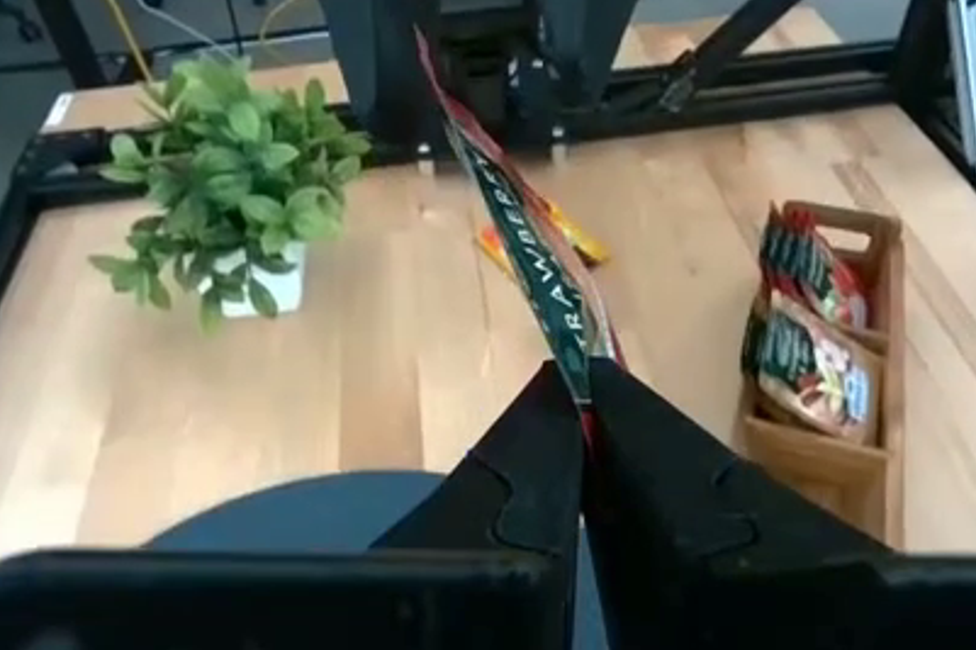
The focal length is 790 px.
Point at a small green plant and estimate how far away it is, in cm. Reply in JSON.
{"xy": [225, 174], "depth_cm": 42.8}
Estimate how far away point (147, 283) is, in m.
0.451
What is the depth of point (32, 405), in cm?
49.0
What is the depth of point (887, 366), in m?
0.422
